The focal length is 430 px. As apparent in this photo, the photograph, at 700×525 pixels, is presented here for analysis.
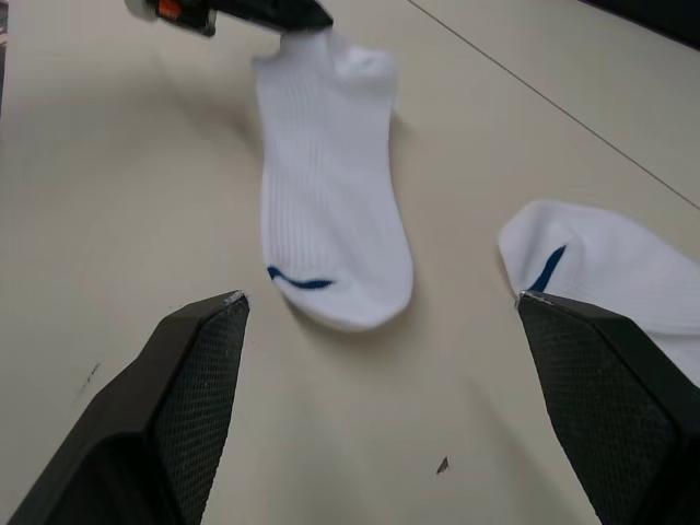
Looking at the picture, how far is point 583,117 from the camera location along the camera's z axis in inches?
12.76

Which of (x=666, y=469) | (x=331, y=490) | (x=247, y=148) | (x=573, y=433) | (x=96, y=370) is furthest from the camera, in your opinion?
(x=247, y=148)

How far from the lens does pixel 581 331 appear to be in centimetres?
7.7

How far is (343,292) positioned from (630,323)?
138mm

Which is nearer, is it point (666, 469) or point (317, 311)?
point (666, 469)

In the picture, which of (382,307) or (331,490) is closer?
(331,490)

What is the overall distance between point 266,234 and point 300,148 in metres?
0.069

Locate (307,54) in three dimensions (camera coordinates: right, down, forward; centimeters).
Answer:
(-2.5, -12.9, 26.5)

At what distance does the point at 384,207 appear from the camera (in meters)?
0.244

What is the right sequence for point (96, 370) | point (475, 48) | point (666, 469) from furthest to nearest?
point (475, 48) → point (96, 370) → point (666, 469)

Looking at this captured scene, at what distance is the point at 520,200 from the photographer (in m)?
0.258

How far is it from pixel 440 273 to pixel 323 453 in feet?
0.356

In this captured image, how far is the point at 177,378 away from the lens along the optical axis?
6.3cm

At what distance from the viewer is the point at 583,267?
217 mm

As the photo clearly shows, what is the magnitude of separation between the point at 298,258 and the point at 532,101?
245 mm

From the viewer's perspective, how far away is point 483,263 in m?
0.225

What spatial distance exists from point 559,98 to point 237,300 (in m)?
0.342

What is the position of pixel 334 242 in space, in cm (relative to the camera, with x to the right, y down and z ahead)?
(-0.8, -0.9, 22.2)

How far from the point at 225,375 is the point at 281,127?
21.4cm

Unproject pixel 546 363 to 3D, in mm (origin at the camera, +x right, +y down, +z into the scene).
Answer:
(43, 22, 91)

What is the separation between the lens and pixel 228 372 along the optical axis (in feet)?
0.289

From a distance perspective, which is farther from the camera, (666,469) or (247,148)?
(247,148)

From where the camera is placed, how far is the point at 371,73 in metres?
0.271
